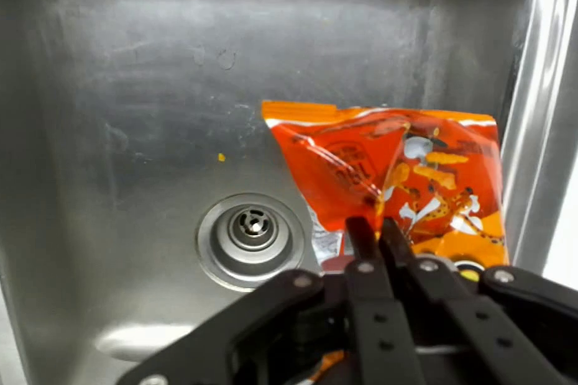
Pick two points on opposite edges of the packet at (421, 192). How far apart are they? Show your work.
Physical span ≈ 7.7 cm
Opposite edges: (297, 186), (500, 197)
Apparent span = sqrt((500 - 297)^2 + (197 - 186)^2) = 203 px
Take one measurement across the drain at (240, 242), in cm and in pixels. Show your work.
Physical span ≈ 11.3 cm
Opposite edges: (202, 263), (294, 214)
Apparent span = sqrt((294 - 202)^2 + (263 - 214)^2) = 104 px
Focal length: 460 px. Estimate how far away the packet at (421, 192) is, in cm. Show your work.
Distance from the camera = focal length * physical span / apparent span = 460 * 7.7 / 203 = 17.4 cm
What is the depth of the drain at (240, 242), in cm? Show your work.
Distance from the camera = focal length * physical span / apparent span = 460 * 11.3 / 104 = 50.0 cm
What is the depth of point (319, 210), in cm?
17.3
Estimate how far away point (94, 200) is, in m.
0.428
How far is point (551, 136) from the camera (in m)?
0.299
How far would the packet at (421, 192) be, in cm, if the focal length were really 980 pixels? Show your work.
Distance from the camera = focal length * physical span / apparent span = 980 * 7.7 / 203 = 37.2 cm
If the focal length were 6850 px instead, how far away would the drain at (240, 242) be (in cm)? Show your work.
Distance from the camera = focal length * physical span / apparent span = 6850 * 11.3 / 104 = 744.3 cm
